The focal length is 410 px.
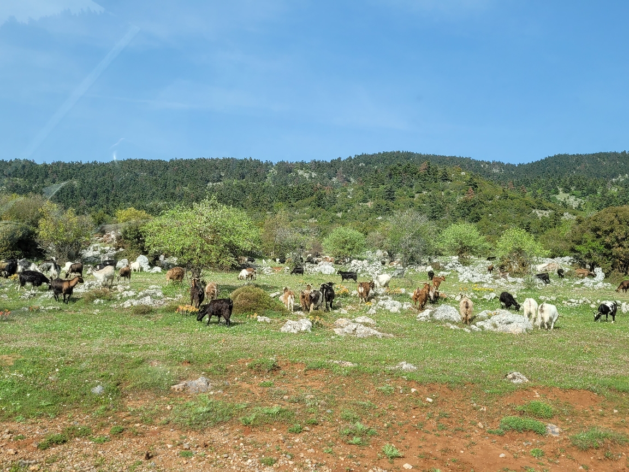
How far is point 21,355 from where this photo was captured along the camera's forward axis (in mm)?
13109

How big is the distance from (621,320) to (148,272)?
40424 mm

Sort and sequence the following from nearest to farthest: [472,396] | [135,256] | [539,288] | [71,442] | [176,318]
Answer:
1. [71,442]
2. [472,396]
3. [176,318]
4. [539,288]
5. [135,256]

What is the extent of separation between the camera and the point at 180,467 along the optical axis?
8.26 m

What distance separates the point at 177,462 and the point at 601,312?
80.6ft

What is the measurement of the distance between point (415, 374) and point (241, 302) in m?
11.7

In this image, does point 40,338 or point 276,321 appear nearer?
point 40,338

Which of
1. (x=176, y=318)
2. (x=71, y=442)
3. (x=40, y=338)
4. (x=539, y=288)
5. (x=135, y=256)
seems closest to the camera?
(x=71, y=442)

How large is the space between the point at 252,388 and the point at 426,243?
1963 inches

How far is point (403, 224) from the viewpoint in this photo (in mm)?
58562

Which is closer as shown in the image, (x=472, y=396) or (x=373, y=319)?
(x=472, y=396)

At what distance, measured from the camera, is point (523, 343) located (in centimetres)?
1819

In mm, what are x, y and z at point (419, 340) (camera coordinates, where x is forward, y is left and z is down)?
(18109, -4682, 4657)

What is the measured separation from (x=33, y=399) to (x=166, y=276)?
2235cm

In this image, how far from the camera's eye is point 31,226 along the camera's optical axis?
51906 millimetres

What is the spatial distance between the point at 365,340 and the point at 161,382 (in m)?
8.80

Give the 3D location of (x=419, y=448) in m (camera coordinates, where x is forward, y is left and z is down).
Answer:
(9.27, -2.38, 4.84)

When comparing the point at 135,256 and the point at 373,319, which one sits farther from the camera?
the point at 135,256

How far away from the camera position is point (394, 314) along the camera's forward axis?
77.7 ft

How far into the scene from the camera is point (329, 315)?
74.6 feet

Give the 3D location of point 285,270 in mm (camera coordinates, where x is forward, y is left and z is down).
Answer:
(53594, 3779, 4498)

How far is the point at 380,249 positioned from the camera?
7862 cm

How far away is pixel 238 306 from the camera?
2211 centimetres
